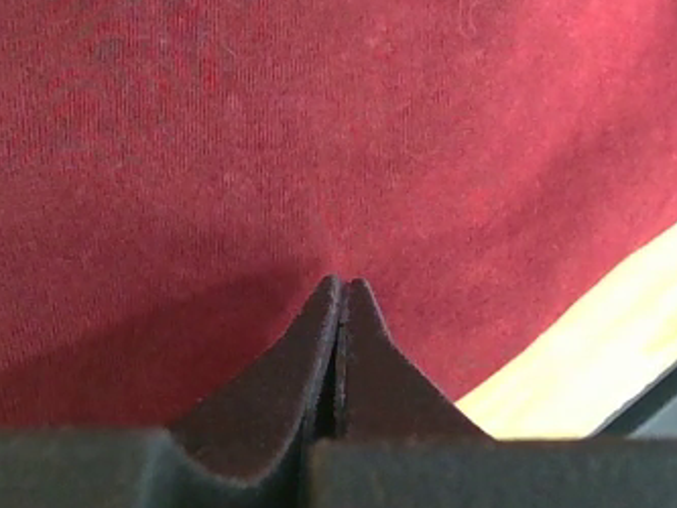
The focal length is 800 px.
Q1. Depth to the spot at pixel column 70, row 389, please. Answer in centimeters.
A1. 13.9 centimeters.

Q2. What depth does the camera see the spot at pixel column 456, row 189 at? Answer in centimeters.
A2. 17.9 centimeters.

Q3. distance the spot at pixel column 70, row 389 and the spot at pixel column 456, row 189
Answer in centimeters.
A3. 9.1 centimeters.

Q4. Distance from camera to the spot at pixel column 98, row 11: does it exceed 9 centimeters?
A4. Yes.

